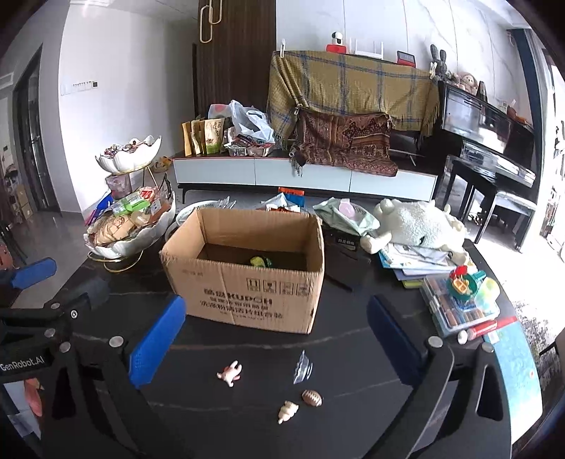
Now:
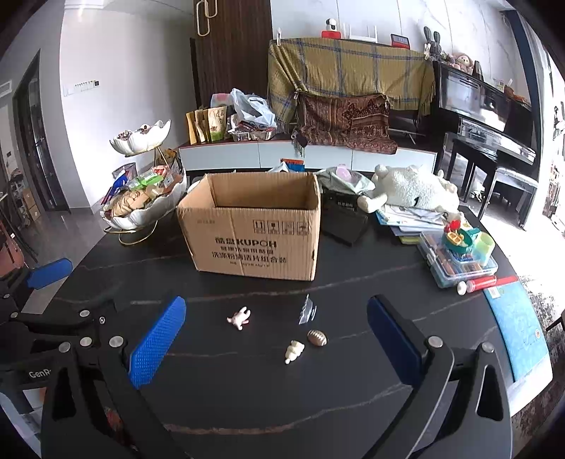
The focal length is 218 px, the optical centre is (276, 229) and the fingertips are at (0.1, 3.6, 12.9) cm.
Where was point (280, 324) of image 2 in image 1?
[274, 381]
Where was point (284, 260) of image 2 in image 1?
[280, 316]
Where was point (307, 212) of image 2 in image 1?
[310, 274]
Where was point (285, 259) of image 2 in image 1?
[281, 315]
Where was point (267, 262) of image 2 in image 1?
[261, 316]
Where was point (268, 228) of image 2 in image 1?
[264, 287]
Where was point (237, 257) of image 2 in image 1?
[228, 309]
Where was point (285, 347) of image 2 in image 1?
[278, 407]
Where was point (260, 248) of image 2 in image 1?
[253, 303]
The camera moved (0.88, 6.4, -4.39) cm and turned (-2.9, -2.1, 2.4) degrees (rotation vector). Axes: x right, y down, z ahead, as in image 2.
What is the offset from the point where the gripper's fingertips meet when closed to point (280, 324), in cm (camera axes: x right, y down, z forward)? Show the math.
In image 1: (274, 381)
Lens distortion: too large to triangulate
Depth ≈ 32.5 cm
Right of the camera ≈ 0.7 cm
Down from the camera ≈ 15.1 cm
Offset = (right, down, depth) - fingertips = (0.7, 15.1, 32.5) - (0.1, 3.6, 12.9) = (0.6, 11.5, 19.6) cm
Between the fingers? no
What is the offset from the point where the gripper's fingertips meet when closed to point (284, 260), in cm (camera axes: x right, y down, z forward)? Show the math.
In image 1: (280, 316)
Lens distortion: too large to triangulate
Depth ≈ 36.5 cm
Right of the camera = (x - centre x) · depth / focal length = (284 - 276) · 36.5 / 218 = 1.3 cm
Down from the camera = (y - centre y) · depth / focal length = (260 - 229) · 36.5 / 218 = 5.2 cm
Offset = (right, down, depth) - fingertips = (1.3, 5.2, 36.5) - (0.1, 3.6, 12.9) = (1.2, 1.6, 23.6) cm
Between the fingers? no
